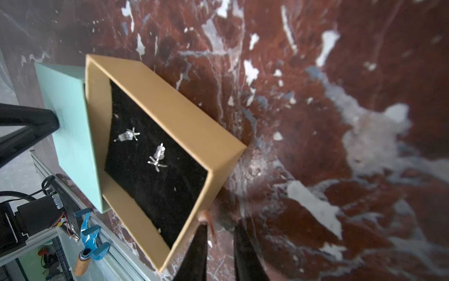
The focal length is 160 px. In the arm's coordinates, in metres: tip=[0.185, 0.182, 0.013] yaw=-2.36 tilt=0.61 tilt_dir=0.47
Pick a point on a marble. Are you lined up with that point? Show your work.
Marble: pixel (328, 94)
Spot straight below the gripper: (226, 223)
Offset right in the image ≈ 0.042 m
Offset up in the image ≈ 0.075 m
Image right, in the arm's axes = (cos(yaw), sin(yaw)) = (cos(-2.36), sin(-2.36)) = (-0.710, -0.704)
Image up, in the arm's axes = (-sin(yaw), cos(yaw)) = (0.704, -0.710)
Move = offset right × image right + offset up × image up = 0.042 × (-0.710, -0.704) + 0.075 × (0.704, -0.710) = (0.023, -0.083) m
Target = tip + move = (0.185, 0.182) + (0.023, -0.083) = (0.208, 0.099) m
Length of the move = √(0.023² + (-0.083)²) = 0.086 m
Lined up (within 0.02 m)? 0.086 ≥ 0.02, so no
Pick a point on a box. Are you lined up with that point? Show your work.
Box: pixel (175, 115)
Spot straight below the gripper: (226, 223)
Offset right in the image ≈ -0.019 m
Offset up in the image ≈ 0.065 m
Image right, in the arm's axes = (cos(yaw), sin(yaw)) = (cos(-2.36), sin(-2.36)) = (-0.710, -0.704)
Image up, in the arm's axes = (-sin(yaw), cos(yaw)) = (0.704, -0.710)
Move = offset right × image right + offset up × image up = -0.019 × (-0.710, -0.704) + 0.065 × (0.704, -0.710) = (0.059, -0.033) m
Target = tip + move = (0.185, 0.182) + (0.059, -0.033) = (0.244, 0.149) m
Length of the move = √(0.059² + (-0.033)²) = 0.068 m
Lined up (within 0.02 m)? 0.068 ≥ 0.02, so no
